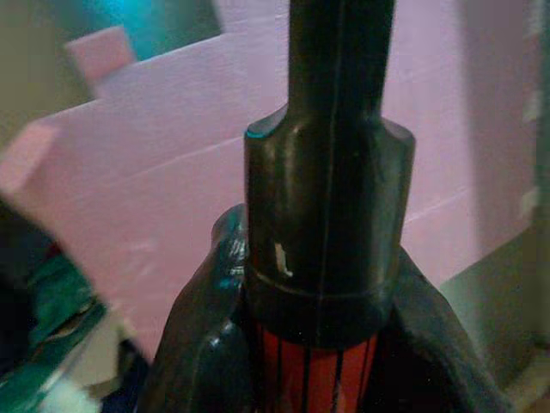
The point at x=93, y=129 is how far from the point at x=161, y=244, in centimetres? Roughly 11.3 cm.
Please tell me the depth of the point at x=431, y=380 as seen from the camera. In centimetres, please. Roughly 5.2 cm.
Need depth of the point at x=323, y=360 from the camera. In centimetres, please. Roughly 5.6 cm.
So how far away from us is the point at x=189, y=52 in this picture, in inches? Roughly 10.6 in.
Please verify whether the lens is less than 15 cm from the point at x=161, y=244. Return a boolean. False
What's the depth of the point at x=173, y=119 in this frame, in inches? Roughly 11.1 in.
